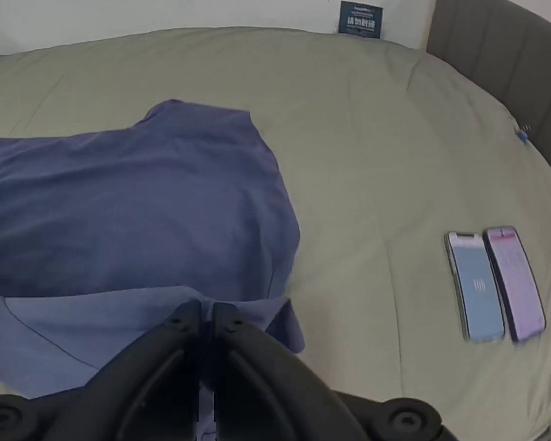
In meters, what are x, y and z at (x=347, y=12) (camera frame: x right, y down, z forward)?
(0.314, -0.745, 0.845)

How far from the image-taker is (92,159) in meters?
0.32

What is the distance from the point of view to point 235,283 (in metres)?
0.27

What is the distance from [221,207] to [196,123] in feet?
0.43

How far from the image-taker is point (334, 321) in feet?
0.86

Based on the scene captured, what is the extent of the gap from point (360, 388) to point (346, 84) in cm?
54.4

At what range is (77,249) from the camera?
25.2 cm

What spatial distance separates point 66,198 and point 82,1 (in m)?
0.99

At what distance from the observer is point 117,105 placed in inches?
16.89

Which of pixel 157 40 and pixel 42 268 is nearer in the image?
pixel 42 268

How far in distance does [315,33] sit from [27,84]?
936 mm

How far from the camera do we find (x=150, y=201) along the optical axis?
11.86 inches

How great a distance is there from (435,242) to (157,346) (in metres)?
0.35

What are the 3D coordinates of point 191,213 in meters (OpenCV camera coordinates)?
(-0.092, -0.007, 0.300)

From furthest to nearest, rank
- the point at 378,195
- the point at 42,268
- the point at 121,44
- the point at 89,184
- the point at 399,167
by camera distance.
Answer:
the point at 121,44 > the point at 399,167 > the point at 378,195 > the point at 89,184 > the point at 42,268

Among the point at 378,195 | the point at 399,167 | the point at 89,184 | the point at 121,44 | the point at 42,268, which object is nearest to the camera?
the point at 42,268

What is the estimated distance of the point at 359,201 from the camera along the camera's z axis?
13.91 inches

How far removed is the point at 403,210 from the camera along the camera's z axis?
0.35 metres

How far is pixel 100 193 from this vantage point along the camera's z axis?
0.30 m

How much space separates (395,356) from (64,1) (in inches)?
54.46

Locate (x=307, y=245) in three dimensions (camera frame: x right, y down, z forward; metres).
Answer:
(0.035, 0.027, 0.308)

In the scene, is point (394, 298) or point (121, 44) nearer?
point (394, 298)

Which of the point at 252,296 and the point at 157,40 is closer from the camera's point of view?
the point at 252,296
